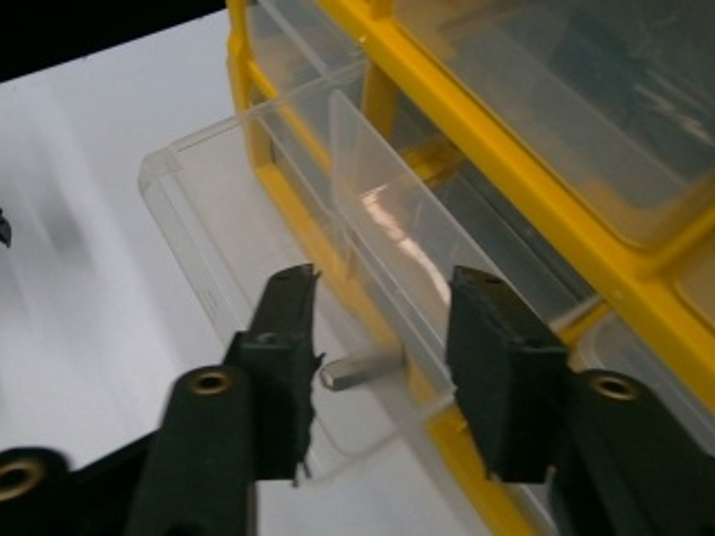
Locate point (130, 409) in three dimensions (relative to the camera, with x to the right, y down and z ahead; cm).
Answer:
(-14.7, 9.2, 30.7)

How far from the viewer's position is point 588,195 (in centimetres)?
14.7

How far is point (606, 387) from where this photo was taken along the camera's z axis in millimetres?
73

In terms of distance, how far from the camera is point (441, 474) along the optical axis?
1.002 ft

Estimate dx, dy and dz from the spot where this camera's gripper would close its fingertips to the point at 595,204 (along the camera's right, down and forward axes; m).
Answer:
(0.066, -0.025, 0.033)

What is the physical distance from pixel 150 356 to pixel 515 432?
0.986ft

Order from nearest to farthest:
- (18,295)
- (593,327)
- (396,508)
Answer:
(593,327), (396,508), (18,295)

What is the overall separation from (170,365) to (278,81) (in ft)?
0.649

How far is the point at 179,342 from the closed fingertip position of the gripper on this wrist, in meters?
0.258

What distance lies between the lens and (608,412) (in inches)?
2.60

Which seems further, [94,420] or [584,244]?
[94,420]

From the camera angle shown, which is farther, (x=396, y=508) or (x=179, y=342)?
(x=179, y=342)

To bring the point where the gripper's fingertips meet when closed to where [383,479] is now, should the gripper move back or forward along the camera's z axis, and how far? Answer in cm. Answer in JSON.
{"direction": "forward", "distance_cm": 18.8}

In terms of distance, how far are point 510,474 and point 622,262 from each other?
0.081 m

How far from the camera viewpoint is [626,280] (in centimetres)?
13.1

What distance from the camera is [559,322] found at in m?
0.144

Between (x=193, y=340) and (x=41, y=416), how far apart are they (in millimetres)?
105

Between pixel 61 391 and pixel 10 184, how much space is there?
19.2 cm

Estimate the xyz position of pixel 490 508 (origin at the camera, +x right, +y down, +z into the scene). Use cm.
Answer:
(7.5, 13.5, 27.6)

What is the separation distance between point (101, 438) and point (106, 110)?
0.967 ft

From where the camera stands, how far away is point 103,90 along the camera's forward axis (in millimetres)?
445

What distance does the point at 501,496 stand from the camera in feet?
0.910

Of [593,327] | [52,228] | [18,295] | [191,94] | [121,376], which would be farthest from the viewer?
[191,94]

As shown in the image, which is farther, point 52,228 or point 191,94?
point 191,94

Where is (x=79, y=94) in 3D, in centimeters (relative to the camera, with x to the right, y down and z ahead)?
(-26.1, -16.2, 44.0)

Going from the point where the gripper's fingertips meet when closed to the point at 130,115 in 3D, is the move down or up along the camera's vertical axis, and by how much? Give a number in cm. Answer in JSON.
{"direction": "up", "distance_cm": 14.7}

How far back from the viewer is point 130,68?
0.463m
